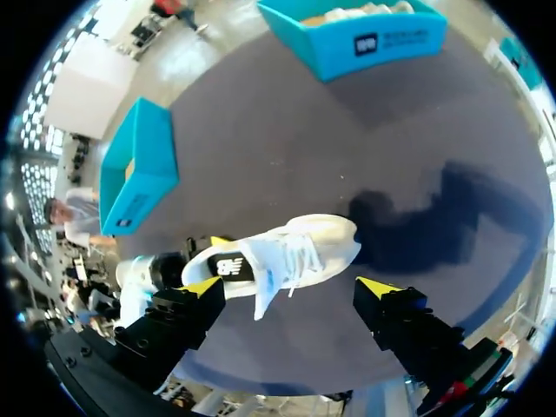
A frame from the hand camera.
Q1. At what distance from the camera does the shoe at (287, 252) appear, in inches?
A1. About 8.7 inches

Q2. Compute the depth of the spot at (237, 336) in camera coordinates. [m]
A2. About 0.344 metres

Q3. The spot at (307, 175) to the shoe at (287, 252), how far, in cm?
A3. About 14.6 centimetres

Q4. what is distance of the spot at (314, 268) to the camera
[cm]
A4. About 22.0 centimetres

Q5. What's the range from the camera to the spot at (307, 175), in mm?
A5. About 307 millimetres

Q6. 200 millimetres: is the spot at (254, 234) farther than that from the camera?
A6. Yes

